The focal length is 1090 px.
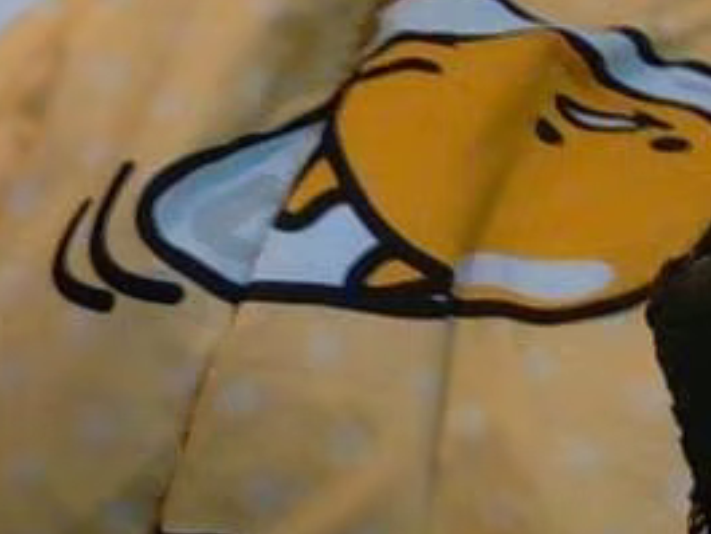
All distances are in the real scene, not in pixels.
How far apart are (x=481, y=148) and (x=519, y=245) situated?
0.03 metres

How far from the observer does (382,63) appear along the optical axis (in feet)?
1.11

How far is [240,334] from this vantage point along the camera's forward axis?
11.35 inches

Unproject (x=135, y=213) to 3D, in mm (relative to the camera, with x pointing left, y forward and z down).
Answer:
(60, 290, -15)

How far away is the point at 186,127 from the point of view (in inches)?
11.66

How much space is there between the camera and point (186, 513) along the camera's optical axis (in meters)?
0.29

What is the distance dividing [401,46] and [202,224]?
97 mm

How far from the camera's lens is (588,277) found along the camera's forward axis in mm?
324

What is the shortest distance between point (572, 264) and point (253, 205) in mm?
96

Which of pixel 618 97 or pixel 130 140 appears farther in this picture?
pixel 618 97

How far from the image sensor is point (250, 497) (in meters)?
0.29

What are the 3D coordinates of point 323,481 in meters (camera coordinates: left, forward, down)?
(0.009, 0.289, 0.056)

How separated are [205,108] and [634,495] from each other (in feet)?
0.50

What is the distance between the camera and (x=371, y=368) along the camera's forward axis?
292mm

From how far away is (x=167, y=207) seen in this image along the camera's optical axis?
0.29m

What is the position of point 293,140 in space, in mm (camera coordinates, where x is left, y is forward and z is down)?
(18, 310, -36)

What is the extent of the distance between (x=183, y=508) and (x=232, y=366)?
1.63 inches

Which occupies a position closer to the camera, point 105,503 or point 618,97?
point 105,503

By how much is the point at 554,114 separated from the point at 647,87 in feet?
0.14

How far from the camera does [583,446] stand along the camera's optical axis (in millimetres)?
298

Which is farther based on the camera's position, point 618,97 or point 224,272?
point 618,97
